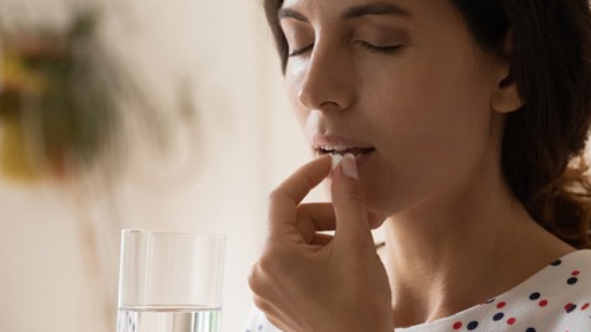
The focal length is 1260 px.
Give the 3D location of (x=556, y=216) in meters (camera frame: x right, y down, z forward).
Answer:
(0.28, 0.05, 1.33)

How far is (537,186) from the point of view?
1294mm

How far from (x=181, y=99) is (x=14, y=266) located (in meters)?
0.73

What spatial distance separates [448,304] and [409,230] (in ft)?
0.27

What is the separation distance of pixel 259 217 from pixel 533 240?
249cm

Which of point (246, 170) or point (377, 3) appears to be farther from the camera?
point (246, 170)

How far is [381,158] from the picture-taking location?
1.15 m

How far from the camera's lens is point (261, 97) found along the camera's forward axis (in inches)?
148

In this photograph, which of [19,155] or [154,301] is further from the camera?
[19,155]

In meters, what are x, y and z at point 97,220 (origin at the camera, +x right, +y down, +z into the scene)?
(-0.60, 0.16, 3.87)

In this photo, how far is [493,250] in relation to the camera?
1.25 meters

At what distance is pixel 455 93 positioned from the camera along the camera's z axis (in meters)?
1.15

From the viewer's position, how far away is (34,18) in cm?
386

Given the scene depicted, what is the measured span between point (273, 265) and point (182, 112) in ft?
8.88

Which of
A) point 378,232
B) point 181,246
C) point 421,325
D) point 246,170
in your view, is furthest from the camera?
point 246,170

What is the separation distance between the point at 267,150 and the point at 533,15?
2.62 m

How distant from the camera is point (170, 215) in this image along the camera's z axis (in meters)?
3.84

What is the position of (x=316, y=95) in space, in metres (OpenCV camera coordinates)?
(0.02, -0.06, 1.13)

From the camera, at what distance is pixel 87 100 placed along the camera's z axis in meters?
3.73

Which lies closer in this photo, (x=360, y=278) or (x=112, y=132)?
(x=360, y=278)

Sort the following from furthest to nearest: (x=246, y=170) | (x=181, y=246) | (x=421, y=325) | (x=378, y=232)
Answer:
(x=246, y=170) → (x=378, y=232) → (x=421, y=325) → (x=181, y=246)

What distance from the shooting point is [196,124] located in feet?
12.5

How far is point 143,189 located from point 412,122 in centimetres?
279
